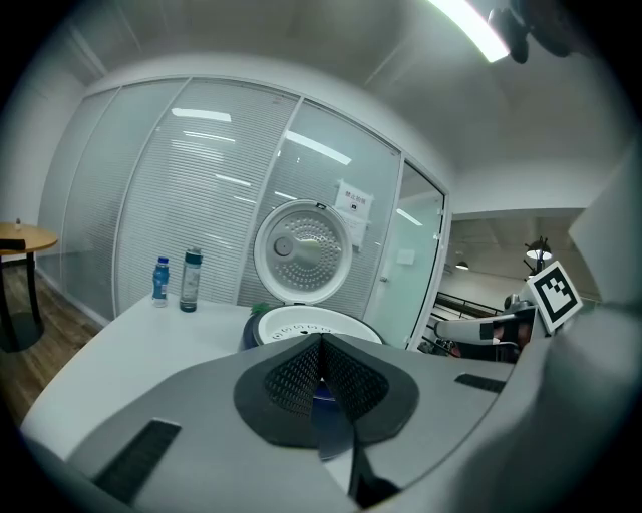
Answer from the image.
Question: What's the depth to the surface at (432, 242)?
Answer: ~1.70 metres.

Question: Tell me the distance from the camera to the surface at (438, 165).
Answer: ~1.51 metres.

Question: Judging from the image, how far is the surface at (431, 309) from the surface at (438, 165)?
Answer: ~1.87 metres.

